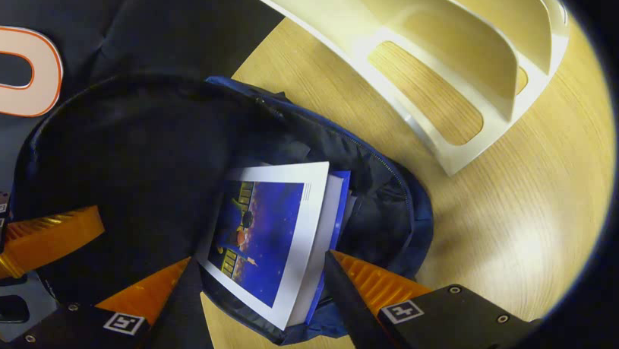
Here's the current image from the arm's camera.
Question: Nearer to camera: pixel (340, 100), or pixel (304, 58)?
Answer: Pixel (340, 100).

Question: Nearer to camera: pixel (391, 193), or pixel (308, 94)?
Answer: Pixel (391, 193).

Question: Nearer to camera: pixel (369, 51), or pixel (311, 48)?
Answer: Pixel (369, 51).

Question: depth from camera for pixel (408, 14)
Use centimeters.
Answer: 24.2 centimeters.

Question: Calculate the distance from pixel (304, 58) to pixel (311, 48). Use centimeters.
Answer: 2.5 centimeters.

